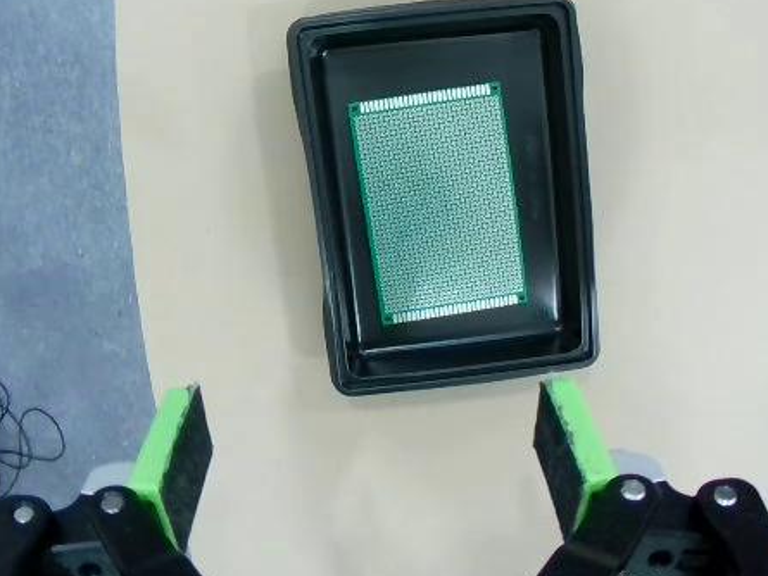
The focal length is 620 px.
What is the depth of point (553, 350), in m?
0.313
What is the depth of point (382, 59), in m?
0.312
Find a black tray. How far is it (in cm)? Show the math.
Pixel: (511, 40)
Edge pixels: (428, 1), (470, 382)
Apparent size = sqrt((470 - 428)^2 + (382 - 1)^2) = 383 px
Physical size: about 19.2 cm
Depth = focal length * physical size / apparent size = 620 * 19.2 / 383 = 31.1 cm
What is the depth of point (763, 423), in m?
0.343
